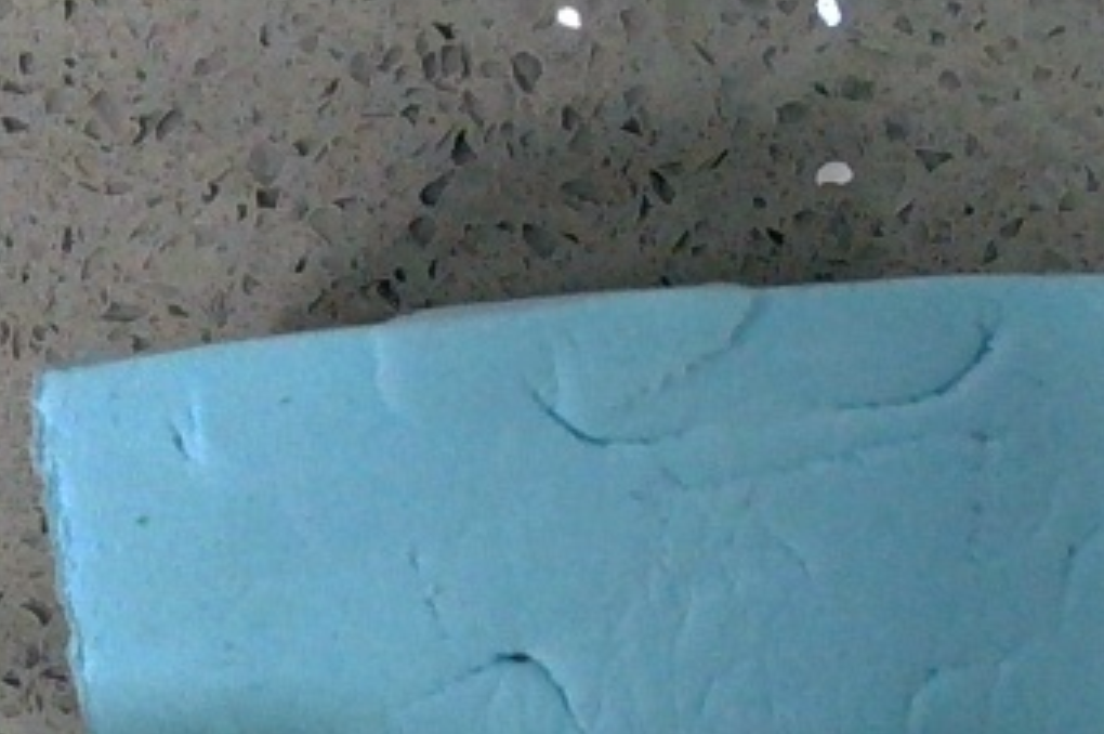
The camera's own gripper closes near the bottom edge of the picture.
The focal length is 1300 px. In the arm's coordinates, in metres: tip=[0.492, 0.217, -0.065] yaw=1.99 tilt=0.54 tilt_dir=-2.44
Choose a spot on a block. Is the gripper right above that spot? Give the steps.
Block: pixel (644, 709)
Spot straight below the gripper: (565, 708)
Gap right in the image ≈ 0.007 m
Gap up in the image ≈ 0.007 m
Image right, in the arm's axes = (cos(yaw), sin(yaw)) = (cos(1.99), sin(1.99)) = (-0.407, 0.913)
Image up, in the arm's axes = (-sin(yaw), cos(yaw)) = (-0.913, -0.407)
Move = gap right * image right + gap up * image up = 0.007 * (-0.407, 0.913) + 0.007 * (-0.913, -0.407) = (-0.009, 0.004) m
Goal = tip + move = (0.492, 0.217) + (-0.009, 0.004) = (0.483, 0.221) m
Length of the move = sqrt((-0.009)^2 + 0.004^2) = 0.010 m
Lined up (within 0.02 m)? 0.010 < 0.02, so yes
